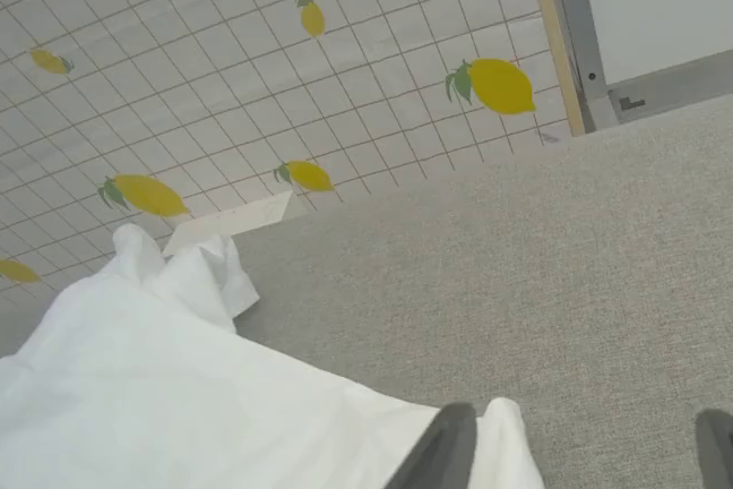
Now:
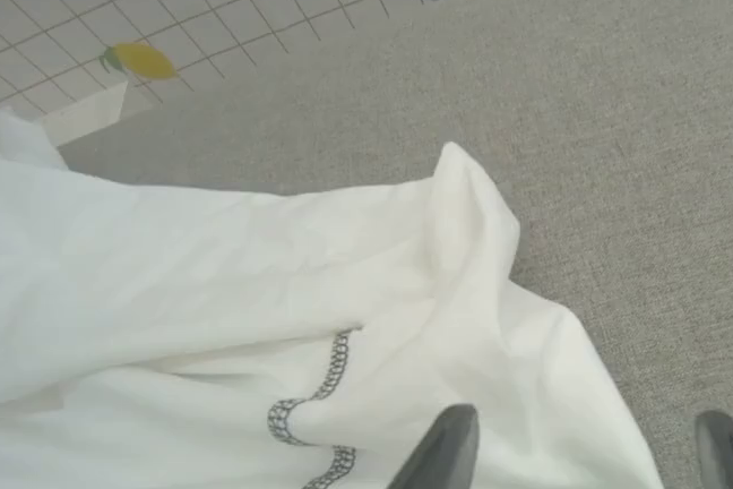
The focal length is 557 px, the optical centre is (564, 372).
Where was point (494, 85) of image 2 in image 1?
[639, 193]
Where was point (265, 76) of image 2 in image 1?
[451, 181]
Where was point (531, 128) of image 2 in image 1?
[670, 224]
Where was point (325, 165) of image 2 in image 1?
[501, 244]
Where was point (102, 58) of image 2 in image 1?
[276, 171]
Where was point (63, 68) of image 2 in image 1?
[244, 176]
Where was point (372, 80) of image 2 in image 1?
[539, 187]
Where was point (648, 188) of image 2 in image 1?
out of view
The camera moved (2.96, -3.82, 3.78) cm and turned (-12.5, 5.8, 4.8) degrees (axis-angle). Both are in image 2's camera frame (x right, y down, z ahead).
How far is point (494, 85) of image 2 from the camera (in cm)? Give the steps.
In image 1: (639, 193)
Lens distortion: small
Corrected for the turn = (639, 193) rotated by (12.5, -5.8, -4.8) degrees = (565, 44)
Shift in x = 565 - 494 = 71 px
Pixels from centre = 565 - 564 = 1 px
Depth = (focal length * move right - pixels from centre * move ahead) / shift = (557 * 2.96 - 1 * 3.78) / 71 = (1648.72 - 3.78) / 71 = 1644.94 / 71 = 23.2 cm
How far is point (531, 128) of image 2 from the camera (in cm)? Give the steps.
In image 1: (670, 224)
Lens distortion: small
Corrected for the turn = (670, 224) rotated by (12.5, -5.8, -4.8) degrees = (600, 80)
Shift in x = 600 - 531 = 69 px
Pixels from centre = 600 - 564 = 36 px
Depth = (focal length * move right - pixels from centre * move ahead) / shift = (557 * 2.96 - 36 * 3.78) / 69 = (1648.72 - 136.08) / 69 = 1512.64 / 69 = 21.9 cm
